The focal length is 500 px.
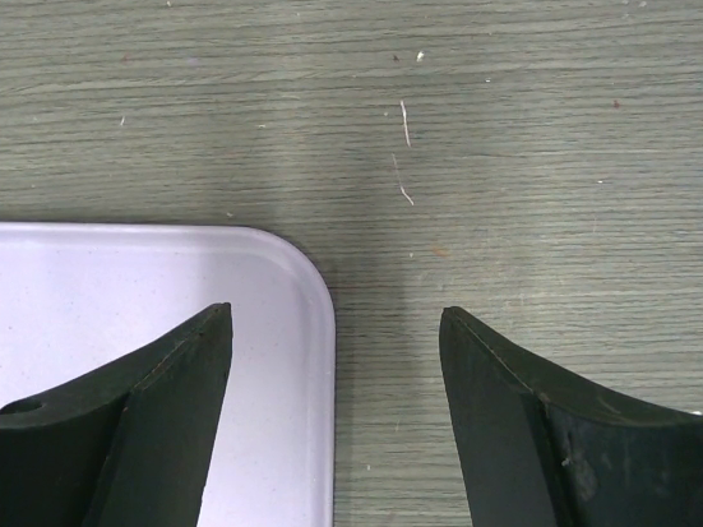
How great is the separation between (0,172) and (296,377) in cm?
13.7

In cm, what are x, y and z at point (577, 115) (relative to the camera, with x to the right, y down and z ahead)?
(8.3, -5.4, 18.4)

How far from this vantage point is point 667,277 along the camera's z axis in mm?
189

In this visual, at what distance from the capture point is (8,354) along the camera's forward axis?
0.622 ft

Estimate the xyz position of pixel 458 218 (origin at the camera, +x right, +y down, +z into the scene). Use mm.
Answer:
(40, -17, 187)

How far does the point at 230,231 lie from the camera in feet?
0.604

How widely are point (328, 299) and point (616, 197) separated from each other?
113 mm

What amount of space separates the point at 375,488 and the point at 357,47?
0.549 ft

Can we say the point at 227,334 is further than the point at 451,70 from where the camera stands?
No

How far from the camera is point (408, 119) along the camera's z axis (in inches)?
7.25

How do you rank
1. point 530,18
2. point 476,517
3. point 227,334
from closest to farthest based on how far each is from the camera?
point 476,517 < point 227,334 < point 530,18

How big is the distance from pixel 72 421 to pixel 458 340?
0.090 metres

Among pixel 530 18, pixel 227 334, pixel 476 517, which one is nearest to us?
pixel 476 517

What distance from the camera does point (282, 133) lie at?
0.606 ft

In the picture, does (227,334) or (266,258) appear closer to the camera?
(227,334)

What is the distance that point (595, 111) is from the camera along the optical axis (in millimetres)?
184

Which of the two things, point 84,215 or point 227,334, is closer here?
point 227,334

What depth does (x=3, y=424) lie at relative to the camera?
0.059m

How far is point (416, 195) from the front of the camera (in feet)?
0.612

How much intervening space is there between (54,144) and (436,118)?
0.144 meters

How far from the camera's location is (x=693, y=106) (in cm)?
18.3

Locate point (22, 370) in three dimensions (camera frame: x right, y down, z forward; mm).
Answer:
(-128, 42, 190)

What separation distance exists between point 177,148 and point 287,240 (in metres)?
0.054
